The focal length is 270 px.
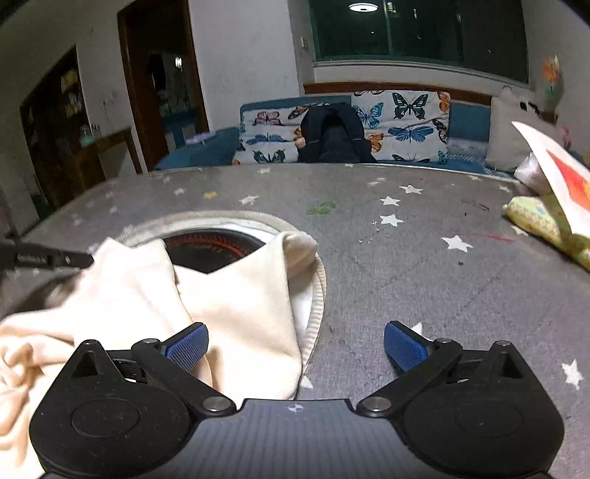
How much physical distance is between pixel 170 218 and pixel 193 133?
11.055 feet

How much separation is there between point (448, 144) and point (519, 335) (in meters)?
1.616

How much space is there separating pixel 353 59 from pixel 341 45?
0.555 ft

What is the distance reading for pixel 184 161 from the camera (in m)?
1.241

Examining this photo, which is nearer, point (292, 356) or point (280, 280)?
point (292, 356)

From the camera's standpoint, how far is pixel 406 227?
0.790 feet

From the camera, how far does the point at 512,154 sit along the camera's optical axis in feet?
3.619

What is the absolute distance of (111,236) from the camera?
30.8 centimetres

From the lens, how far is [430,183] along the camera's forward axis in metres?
0.319

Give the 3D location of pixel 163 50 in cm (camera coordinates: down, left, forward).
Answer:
(-272.8, 175.0, 250.0)

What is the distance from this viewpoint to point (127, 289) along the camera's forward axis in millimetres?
200

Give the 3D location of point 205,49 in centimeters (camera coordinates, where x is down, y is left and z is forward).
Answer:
(-153.8, 67.9, 150.5)

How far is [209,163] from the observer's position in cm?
138.7

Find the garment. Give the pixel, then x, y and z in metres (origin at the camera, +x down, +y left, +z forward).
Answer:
(221,301), at (0.028, 0.048, 0.167)

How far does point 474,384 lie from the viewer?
5.3 centimetres

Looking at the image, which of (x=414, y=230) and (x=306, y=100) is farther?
(x=306, y=100)

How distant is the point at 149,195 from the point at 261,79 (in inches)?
64.69

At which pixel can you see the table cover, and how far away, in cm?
(442, 276), 18.2 cm

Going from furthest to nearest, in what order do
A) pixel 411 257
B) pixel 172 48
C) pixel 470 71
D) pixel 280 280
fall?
pixel 172 48, pixel 470 71, pixel 411 257, pixel 280 280
